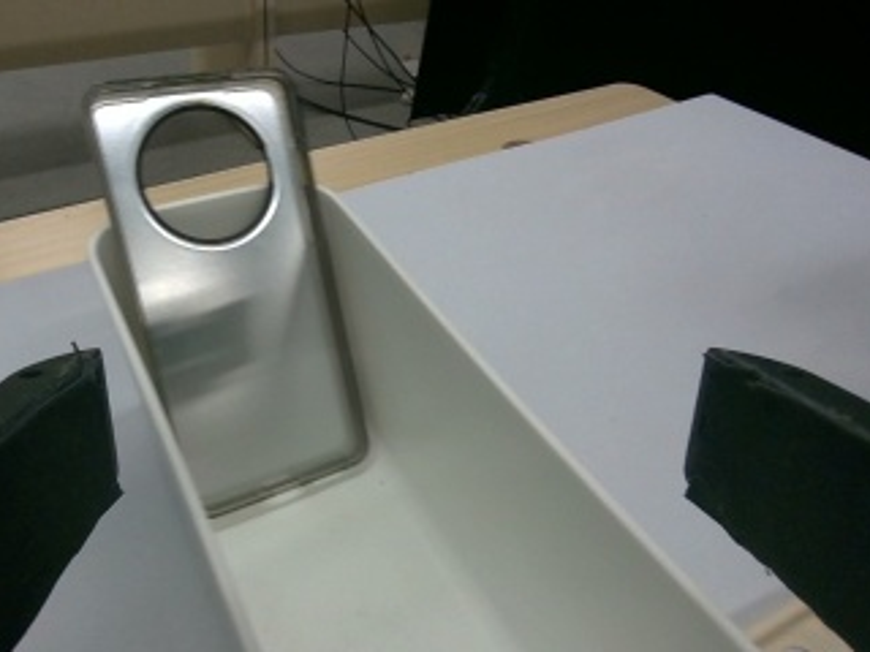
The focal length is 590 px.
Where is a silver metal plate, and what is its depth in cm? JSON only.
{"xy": [240, 319], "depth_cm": 23.4}
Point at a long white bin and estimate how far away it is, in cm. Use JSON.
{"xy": [460, 547], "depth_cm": 22.2}
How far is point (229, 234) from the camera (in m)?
0.238
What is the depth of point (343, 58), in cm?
210.6
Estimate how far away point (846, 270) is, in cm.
40.1
